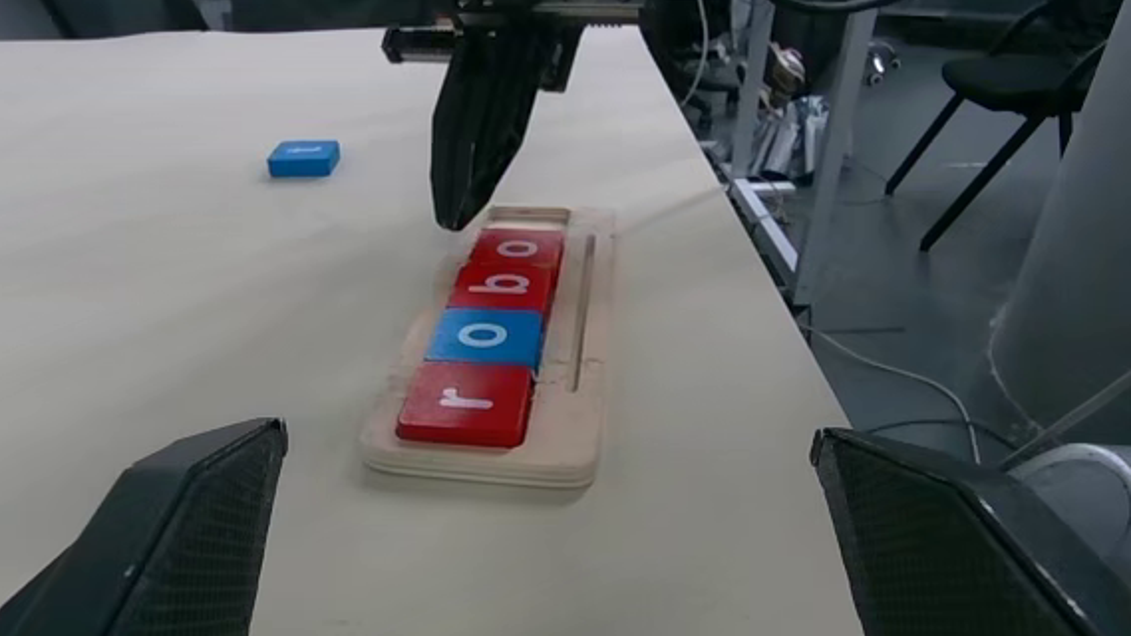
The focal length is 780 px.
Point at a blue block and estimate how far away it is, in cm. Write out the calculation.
Position in the image: (480, 336)
Edges: (436, 332), (541, 340)
Size in pixels = sqrt((541 - 436)^2 + (340 - 332)^2) = 105 px
True size: about 3.1 cm
Distance from the camera = focal length * true size / size in pixels = 780 * 3.1 / 105 = 23.0 cm
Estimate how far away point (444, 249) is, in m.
0.292
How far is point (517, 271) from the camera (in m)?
0.257
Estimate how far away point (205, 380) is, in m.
0.228
